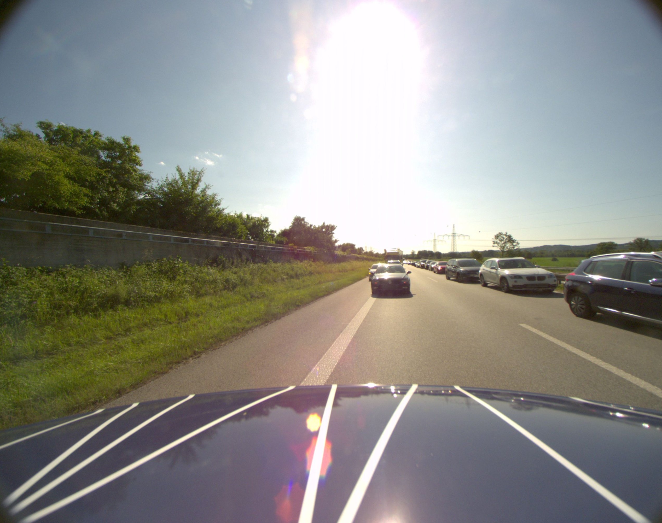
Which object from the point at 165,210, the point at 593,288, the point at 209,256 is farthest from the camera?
the point at 209,256

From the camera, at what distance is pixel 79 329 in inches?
207

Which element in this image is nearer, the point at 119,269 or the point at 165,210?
the point at 119,269

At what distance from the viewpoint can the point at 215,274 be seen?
1043 centimetres

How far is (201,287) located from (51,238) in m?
4.12

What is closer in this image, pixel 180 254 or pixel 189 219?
pixel 180 254

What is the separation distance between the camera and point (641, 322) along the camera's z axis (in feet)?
14.0

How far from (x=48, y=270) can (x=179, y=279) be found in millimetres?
3147

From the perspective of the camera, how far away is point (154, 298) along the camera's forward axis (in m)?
7.26

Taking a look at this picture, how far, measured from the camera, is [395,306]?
8789 mm

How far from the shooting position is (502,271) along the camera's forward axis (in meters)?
11.6

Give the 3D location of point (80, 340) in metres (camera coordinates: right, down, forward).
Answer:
(-5.22, 1.66, 5.01)

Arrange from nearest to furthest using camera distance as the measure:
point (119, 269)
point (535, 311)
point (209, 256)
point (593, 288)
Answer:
point (593, 288), point (535, 311), point (119, 269), point (209, 256)

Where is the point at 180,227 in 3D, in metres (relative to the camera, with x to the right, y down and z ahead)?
(-7.09, -1.62, 11.42)

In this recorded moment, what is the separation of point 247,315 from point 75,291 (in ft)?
13.4

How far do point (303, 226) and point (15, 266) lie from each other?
70.6ft

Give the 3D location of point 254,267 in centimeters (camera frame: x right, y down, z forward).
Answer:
(-457, 38, 1426)

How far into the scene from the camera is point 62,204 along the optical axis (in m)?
6.32

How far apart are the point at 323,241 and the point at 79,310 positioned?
2812 centimetres

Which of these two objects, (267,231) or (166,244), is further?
(267,231)

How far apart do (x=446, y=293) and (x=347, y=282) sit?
8919mm

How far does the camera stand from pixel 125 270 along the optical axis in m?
7.91

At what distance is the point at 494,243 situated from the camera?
198ft
